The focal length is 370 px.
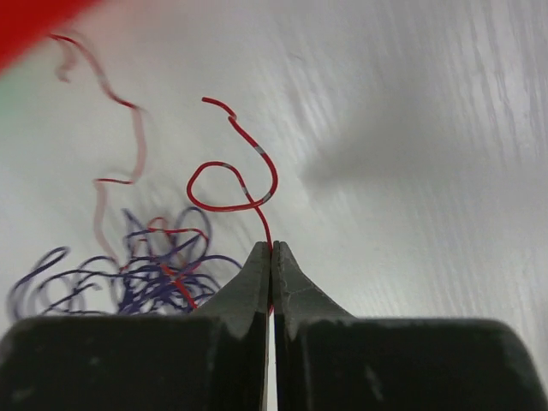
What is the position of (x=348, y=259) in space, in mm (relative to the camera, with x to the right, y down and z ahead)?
(37, 27, 184)

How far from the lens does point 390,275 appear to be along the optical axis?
18.1 centimetres

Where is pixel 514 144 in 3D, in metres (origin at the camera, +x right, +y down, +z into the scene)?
(0.088, -0.022, 0.134)

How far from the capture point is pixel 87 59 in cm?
17.5

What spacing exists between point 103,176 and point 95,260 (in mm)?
73

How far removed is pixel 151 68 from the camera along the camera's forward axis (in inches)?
6.55

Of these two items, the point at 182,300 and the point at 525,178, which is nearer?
the point at 525,178

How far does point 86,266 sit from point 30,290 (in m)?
0.085

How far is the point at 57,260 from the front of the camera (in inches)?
10.51

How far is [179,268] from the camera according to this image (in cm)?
22.5

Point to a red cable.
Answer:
(240, 187)

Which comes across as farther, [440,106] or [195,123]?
[195,123]

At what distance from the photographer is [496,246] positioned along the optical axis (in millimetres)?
156

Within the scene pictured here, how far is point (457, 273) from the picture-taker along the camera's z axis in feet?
0.552

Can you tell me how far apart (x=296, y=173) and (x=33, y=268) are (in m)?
0.235

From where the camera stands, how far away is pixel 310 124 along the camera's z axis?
0.511ft

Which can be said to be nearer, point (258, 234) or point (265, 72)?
point (265, 72)

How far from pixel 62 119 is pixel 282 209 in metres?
0.129
